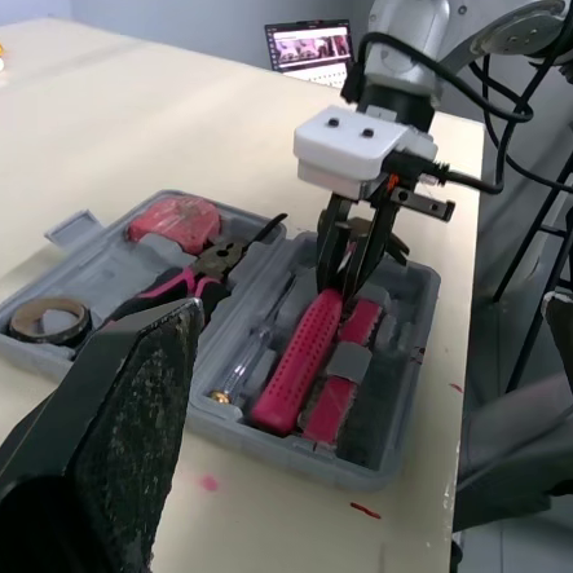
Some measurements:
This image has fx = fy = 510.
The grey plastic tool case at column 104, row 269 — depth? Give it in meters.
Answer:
approx. 0.339 m
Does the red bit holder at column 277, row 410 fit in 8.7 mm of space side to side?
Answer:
no
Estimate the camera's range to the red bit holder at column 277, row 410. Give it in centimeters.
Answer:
approx. 25.9 cm
